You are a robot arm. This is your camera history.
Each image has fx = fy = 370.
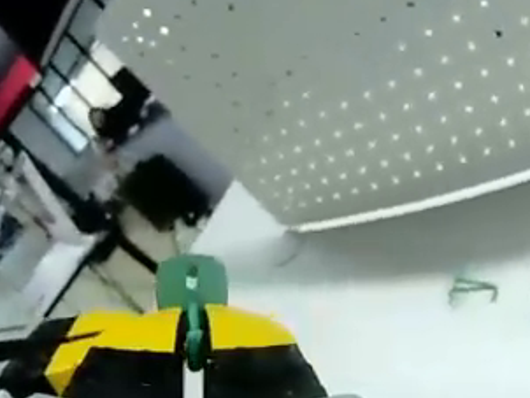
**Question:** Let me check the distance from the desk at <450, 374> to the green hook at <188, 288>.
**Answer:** 239 millimeters

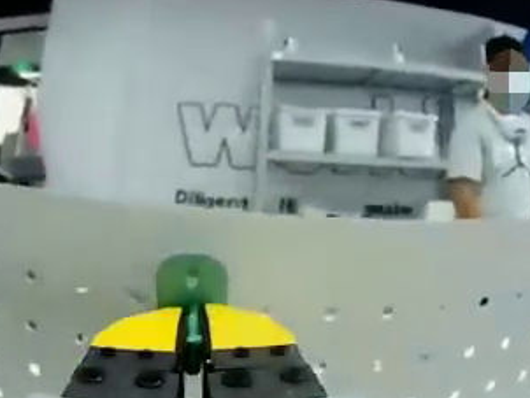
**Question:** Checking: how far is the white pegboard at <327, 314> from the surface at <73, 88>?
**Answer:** 2790 millimeters

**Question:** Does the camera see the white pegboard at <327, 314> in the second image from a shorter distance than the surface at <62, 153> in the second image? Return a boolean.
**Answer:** True

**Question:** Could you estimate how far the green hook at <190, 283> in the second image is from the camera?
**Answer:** 123 millimeters

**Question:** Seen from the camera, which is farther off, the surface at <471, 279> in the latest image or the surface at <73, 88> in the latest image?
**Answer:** The surface at <73, 88> in the latest image

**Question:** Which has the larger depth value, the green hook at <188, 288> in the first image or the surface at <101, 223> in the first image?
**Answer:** The surface at <101, 223> in the first image

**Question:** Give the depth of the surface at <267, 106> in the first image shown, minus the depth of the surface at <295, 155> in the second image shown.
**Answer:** -1684 millimeters

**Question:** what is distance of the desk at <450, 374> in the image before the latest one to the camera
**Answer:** 244 millimeters

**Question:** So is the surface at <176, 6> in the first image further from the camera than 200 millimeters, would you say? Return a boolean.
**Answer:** True

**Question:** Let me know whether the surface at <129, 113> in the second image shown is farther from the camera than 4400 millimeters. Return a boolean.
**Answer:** False

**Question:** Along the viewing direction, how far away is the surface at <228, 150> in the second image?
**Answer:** 2642 millimeters

